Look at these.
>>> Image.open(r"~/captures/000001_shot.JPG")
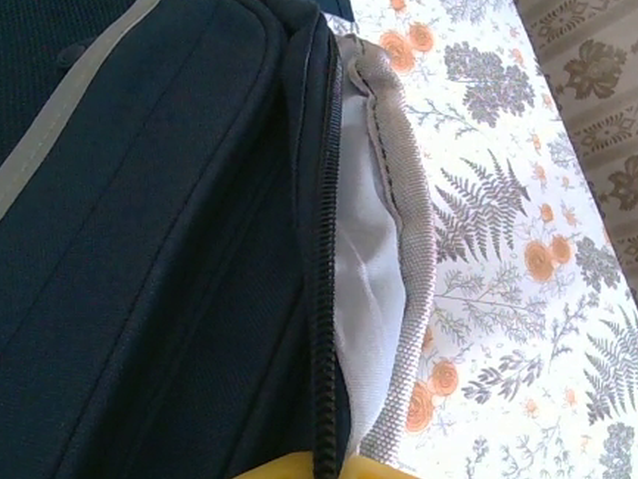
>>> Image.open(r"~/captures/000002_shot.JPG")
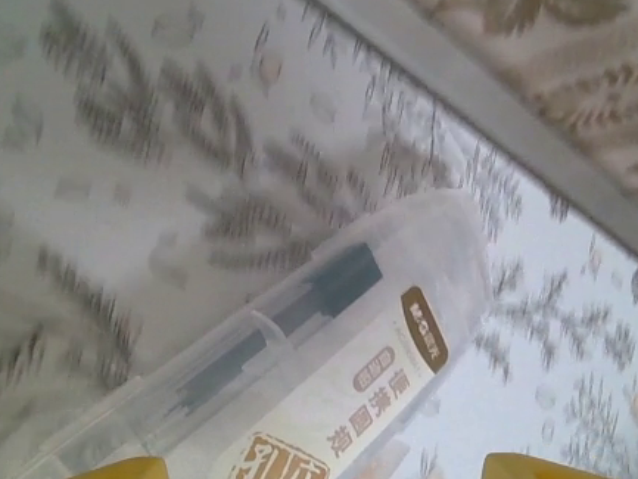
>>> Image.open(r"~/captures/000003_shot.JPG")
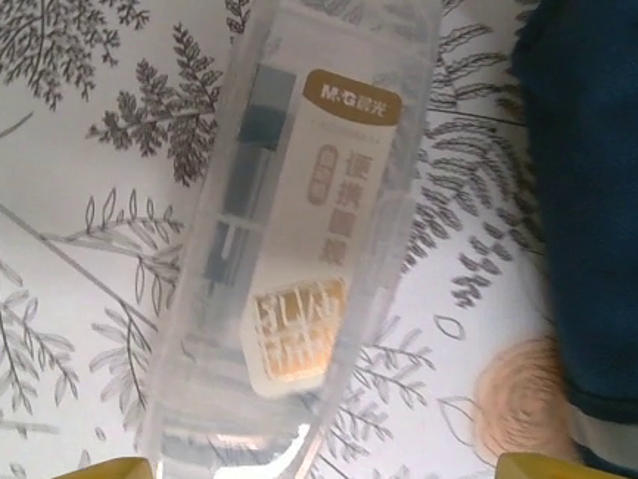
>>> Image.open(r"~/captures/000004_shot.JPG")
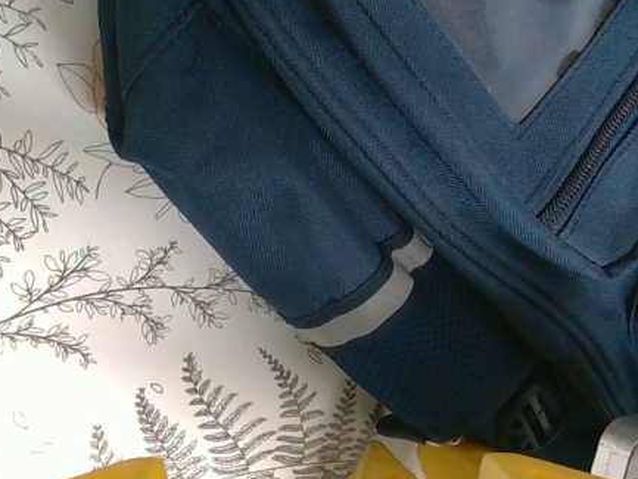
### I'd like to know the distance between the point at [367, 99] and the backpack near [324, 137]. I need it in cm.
1.6 centimetres

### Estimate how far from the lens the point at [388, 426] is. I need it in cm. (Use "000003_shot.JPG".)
15.3 centimetres

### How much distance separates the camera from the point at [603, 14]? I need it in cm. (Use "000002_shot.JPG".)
17.9 centimetres

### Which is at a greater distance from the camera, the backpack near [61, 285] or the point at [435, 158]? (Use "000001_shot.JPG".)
the point at [435, 158]

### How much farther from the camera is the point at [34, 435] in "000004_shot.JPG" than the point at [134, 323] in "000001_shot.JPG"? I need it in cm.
5.7 centimetres

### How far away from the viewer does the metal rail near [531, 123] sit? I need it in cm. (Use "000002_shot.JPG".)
21.7 centimetres

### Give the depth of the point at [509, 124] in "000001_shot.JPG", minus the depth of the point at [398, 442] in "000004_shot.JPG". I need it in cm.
32.8 centimetres

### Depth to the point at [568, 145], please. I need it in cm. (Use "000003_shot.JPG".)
11.9 centimetres

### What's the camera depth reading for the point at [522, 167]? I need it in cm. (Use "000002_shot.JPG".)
19.8 centimetres

